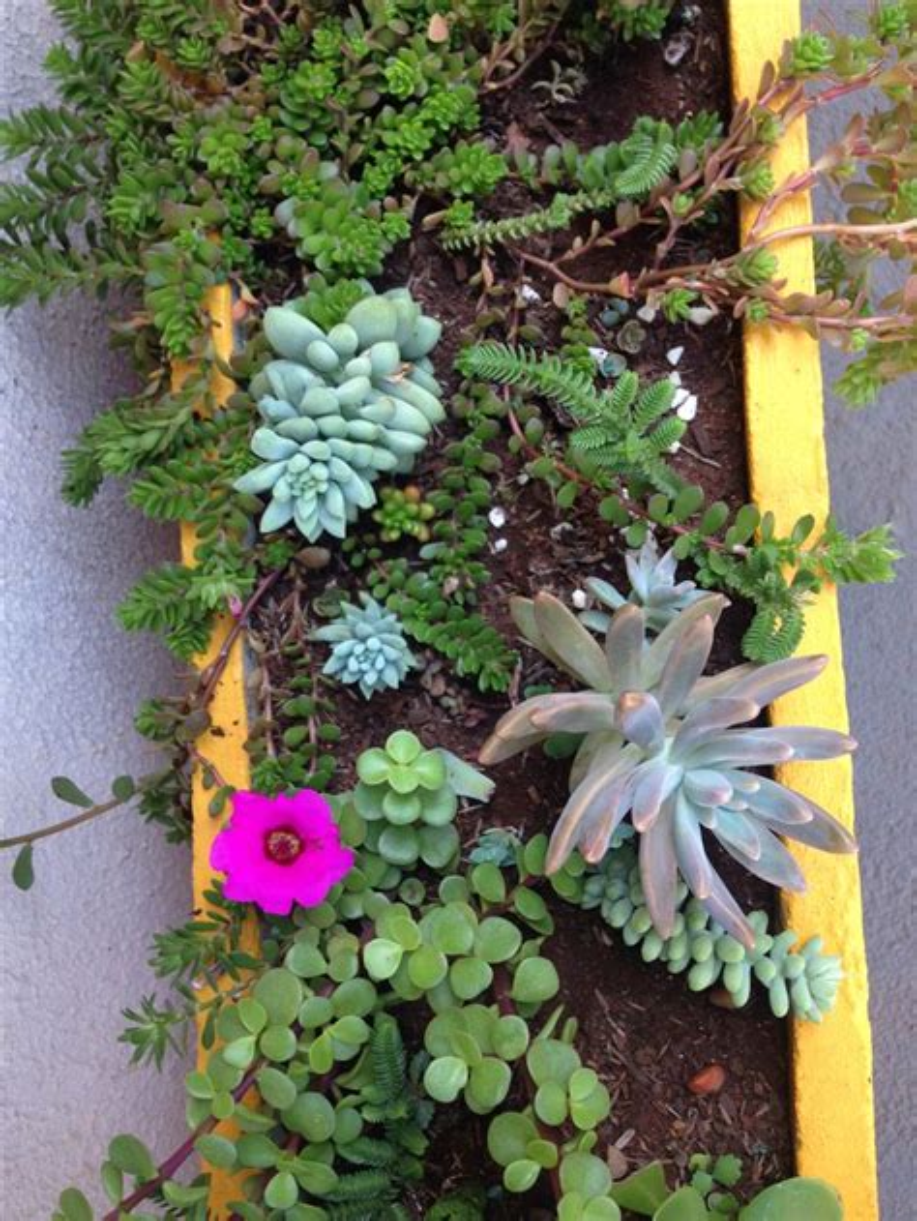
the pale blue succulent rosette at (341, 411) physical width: 5.2 cm.
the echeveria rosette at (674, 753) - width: 11.0 cm.
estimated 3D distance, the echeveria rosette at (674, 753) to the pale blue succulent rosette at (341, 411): 13.8 cm.
